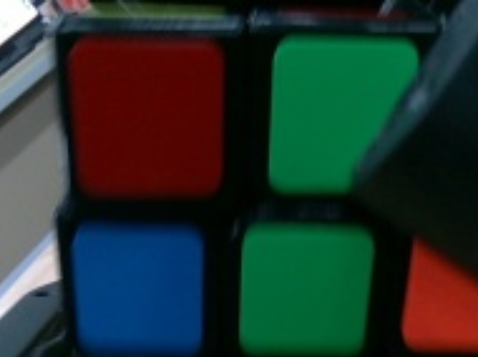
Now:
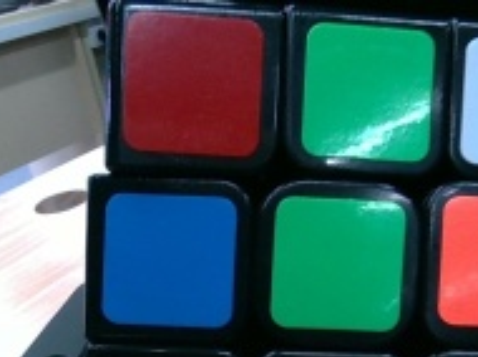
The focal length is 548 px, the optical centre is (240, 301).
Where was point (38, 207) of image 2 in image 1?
hidden
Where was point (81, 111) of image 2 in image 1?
hidden
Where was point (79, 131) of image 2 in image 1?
hidden
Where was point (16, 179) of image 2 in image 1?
hidden
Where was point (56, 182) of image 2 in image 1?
hidden
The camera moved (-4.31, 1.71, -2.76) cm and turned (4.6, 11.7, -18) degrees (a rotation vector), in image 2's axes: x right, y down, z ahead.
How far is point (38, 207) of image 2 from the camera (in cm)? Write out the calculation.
Match in image 1: hidden, so can't triangulate
Depth by eye ≈ 47.3 cm
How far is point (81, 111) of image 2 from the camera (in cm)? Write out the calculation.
Match in image 1: hidden, so can't triangulate
Depth by eye ≈ 182.7 cm
